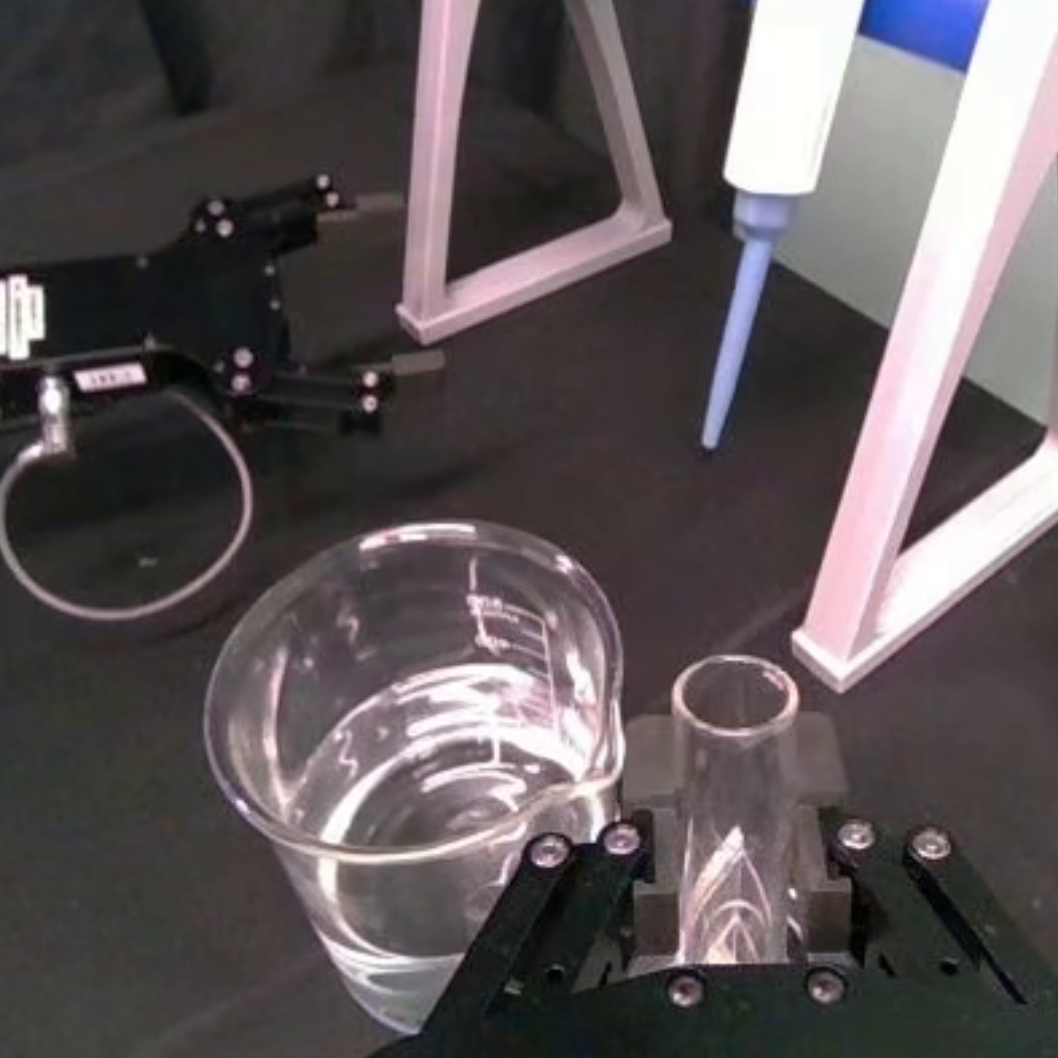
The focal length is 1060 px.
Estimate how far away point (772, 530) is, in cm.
45.2
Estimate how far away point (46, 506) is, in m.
0.46
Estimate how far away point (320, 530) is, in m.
0.45
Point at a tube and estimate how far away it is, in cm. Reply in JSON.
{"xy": [737, 702], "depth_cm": 15.0}
